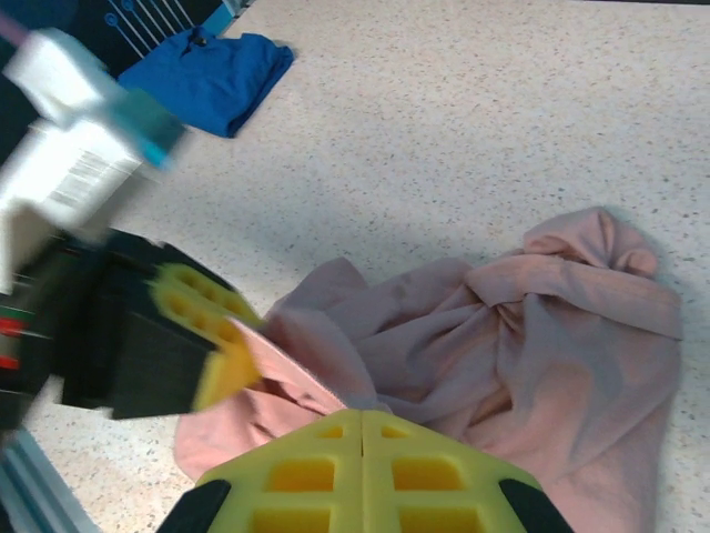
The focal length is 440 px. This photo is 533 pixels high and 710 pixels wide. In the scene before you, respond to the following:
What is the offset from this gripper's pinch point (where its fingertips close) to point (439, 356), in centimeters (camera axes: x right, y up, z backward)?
(5.1, -2.0, -18.3)

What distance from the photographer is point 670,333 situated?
27.3 centimetres

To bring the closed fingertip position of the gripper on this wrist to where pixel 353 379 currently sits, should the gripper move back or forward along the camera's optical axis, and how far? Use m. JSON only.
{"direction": "forward", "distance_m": 0.093}

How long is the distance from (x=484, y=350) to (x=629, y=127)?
0.262 m

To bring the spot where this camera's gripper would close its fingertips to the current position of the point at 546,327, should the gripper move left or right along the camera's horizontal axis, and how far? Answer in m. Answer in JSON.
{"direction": "right", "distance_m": 0.112}

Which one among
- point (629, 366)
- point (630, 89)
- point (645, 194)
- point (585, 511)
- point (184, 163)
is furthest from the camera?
point (184, 163)

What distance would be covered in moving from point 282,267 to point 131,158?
0.304m

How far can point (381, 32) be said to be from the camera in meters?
0.568

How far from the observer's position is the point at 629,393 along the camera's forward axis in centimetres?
25.4

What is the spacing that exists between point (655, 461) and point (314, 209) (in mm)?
346

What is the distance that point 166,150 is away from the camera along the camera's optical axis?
134mm

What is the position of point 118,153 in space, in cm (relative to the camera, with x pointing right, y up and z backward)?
(-7.1, 3.5, -12.8)

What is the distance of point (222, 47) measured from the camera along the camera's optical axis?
2.005 ft

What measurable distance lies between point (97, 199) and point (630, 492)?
29.2cm

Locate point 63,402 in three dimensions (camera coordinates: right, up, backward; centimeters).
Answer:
(-11.7, -5.2, -17.1)

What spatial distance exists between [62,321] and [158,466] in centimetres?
28.5

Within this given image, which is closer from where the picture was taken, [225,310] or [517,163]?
[225,310]

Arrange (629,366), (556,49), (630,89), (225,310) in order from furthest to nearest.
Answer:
(556,49) → (630,89) → (629,366) → (225,310)

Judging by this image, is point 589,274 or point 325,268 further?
point 325,268

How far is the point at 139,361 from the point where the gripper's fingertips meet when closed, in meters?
0.110

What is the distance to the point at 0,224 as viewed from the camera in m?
0.136

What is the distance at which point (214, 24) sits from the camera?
788mm

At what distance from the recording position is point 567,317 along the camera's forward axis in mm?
273

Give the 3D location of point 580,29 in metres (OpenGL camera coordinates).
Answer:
(0.238, 0.256, -0.456)

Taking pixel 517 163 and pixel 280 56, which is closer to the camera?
pixel 517 163

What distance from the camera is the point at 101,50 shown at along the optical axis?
2.187ft

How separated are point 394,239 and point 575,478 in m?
0.235
